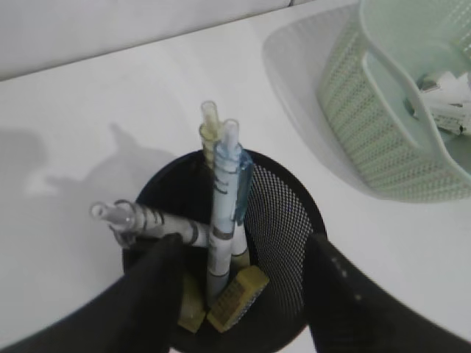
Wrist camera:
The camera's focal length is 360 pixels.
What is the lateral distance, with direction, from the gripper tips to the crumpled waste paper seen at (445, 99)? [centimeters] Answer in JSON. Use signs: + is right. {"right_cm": 17.2}
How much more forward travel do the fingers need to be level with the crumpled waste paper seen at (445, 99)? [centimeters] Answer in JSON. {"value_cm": 20.7}
